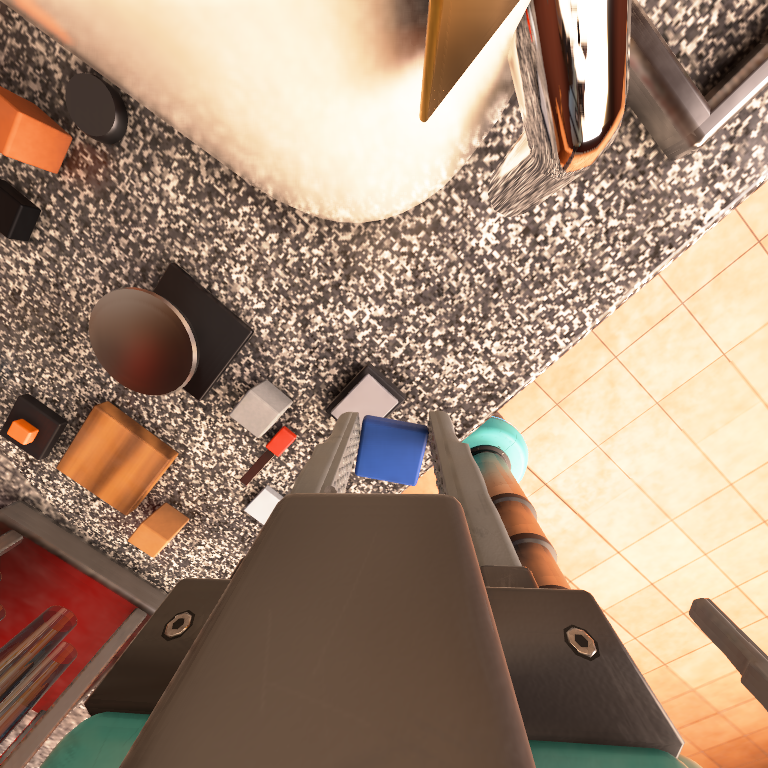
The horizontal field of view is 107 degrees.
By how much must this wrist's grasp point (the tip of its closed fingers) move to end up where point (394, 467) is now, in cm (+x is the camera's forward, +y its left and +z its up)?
(-0.2, 0.0, -2.5)

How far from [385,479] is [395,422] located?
3.6 cm

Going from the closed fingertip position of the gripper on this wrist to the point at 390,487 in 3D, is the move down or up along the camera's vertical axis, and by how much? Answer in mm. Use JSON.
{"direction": "down", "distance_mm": 139}

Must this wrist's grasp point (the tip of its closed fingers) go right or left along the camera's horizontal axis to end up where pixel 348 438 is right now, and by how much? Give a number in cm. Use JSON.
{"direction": "left", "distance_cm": 2.3}

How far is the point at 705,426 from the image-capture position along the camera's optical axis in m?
1.362

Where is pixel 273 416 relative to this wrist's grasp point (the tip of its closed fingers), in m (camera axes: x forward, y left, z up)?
(0.201, 0.149, -0.018)

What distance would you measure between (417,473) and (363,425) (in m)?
0.043

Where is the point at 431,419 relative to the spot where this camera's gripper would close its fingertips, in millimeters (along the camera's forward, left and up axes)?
(-15, -19, 5)

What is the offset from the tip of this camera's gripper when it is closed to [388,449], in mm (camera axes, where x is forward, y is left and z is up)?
(-5, 3, -13)

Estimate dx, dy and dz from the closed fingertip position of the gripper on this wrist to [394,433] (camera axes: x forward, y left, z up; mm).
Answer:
(-8, 0, -4)

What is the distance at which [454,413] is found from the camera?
0.404 m

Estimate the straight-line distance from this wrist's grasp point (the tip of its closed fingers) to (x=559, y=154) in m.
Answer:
0.188

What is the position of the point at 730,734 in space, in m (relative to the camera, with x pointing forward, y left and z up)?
(1.991, -2.422, -2.450)

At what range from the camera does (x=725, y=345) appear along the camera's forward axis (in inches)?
49.22

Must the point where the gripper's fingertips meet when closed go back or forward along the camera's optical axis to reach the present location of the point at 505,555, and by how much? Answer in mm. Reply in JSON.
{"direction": "back", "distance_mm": 95}

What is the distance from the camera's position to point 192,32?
88 millimetres

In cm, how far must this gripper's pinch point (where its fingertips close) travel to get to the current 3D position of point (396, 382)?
23.1

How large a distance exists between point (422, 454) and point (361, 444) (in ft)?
0.115

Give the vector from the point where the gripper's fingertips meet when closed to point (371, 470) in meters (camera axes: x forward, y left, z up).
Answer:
(0.000, 0.013, -0.027)

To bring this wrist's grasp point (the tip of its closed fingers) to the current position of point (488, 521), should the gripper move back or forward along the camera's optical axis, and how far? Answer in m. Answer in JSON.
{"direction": "back", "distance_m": 0.085}
